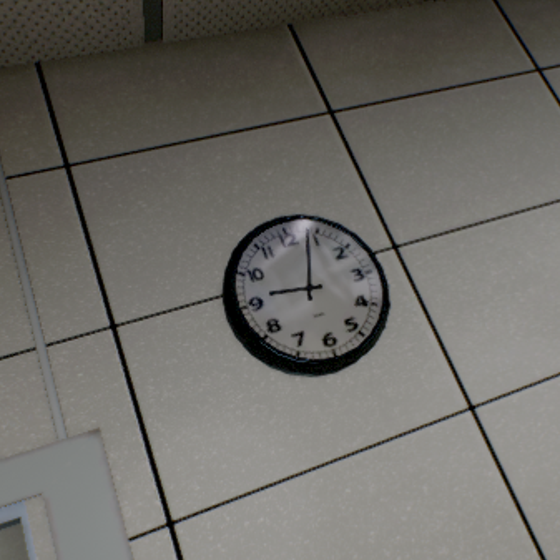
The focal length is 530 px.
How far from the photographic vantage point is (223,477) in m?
1.22

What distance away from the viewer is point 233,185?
5.05ft

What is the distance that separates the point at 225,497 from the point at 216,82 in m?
1.21

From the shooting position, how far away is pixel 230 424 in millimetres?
1268

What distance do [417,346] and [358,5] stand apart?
119 centimetres

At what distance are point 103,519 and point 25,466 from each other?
0.69ft

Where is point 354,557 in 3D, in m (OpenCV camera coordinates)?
(0.17, 0.64, 1.20)

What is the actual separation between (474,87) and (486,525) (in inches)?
54.5

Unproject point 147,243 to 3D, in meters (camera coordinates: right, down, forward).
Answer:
(-0.36, -0.09, 1.42)

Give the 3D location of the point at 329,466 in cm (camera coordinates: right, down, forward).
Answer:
(12, 45, 127)

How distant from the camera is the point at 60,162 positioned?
1465 millimetres

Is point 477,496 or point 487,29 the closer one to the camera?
point 477,496

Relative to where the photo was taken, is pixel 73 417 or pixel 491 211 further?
pixel 491 211

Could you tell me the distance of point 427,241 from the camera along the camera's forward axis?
1585 millimetres

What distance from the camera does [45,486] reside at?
44.1 inches

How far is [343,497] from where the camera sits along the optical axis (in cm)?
125

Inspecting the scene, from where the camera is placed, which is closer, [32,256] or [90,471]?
[90,471]

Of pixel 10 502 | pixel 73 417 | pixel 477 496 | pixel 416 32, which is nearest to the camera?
pixel 10 502

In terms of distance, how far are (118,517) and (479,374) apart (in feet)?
3.22

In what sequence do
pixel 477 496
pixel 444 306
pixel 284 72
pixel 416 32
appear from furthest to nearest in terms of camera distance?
pixel 416 32, pixel 284 72, pixel 444 306, pixel 477 496

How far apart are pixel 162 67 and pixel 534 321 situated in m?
1.34

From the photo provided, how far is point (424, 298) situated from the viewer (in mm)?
1508

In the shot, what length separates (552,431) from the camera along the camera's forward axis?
1.42 metres
